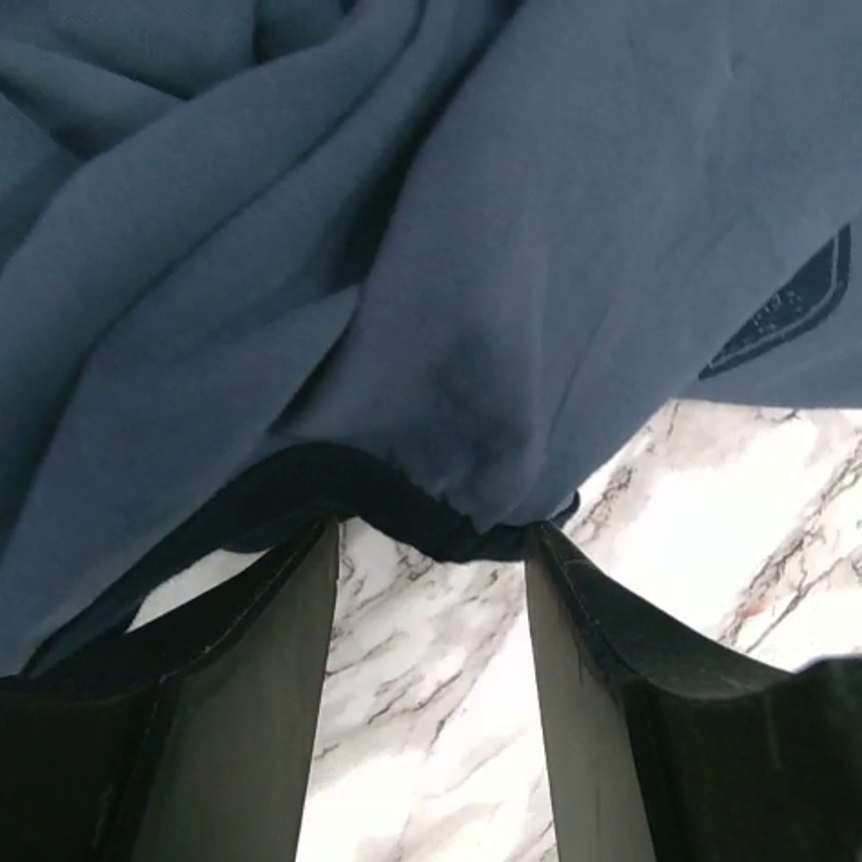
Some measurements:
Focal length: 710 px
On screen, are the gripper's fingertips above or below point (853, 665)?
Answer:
Above
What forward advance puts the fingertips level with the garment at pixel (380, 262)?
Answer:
0.8 cm
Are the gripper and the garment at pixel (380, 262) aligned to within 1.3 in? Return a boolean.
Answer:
False
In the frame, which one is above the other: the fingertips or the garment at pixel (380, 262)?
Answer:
The garment at pixel (380, 262)
